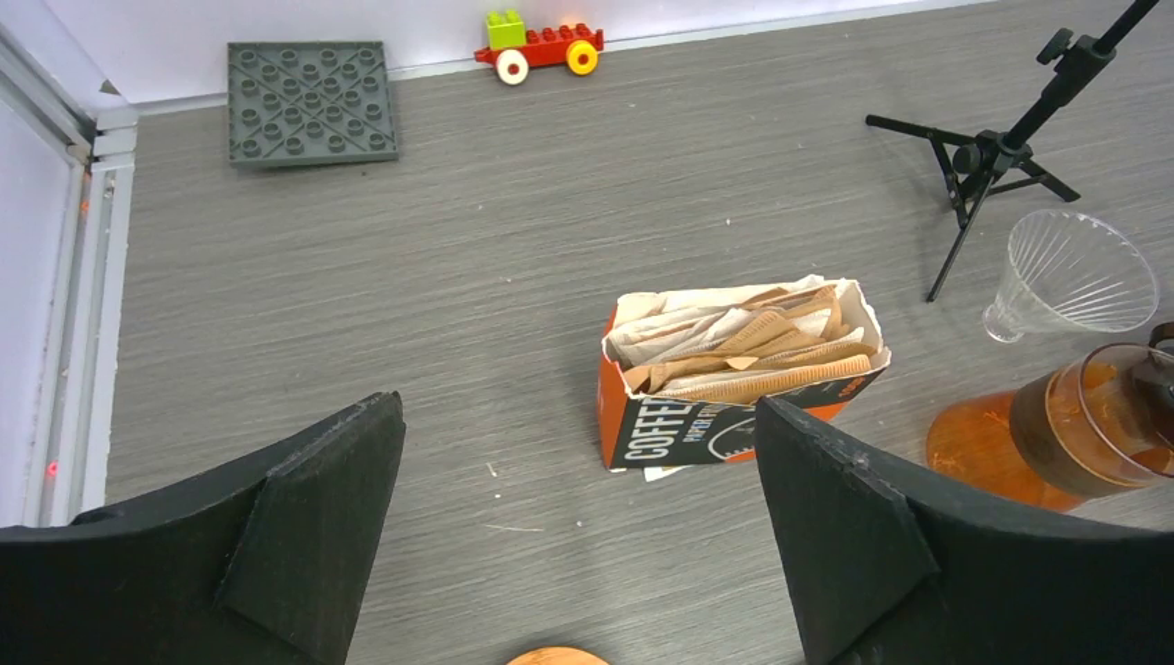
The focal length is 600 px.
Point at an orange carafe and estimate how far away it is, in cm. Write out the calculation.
Pixel: (1058, 442)
Opposite edges: (1040, 379), (1078, 503)
Span in the image = √((1078 - 1040)² + (503 - 379)²) = 130 px
True span ≈ 7.3 cm
Distance from the camera = focal length × true span / span in the image = 600 × 7.3 / 130 = 33.7 cm
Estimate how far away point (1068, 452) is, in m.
0.311
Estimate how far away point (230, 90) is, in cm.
49.0
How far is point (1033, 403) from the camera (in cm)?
32.9
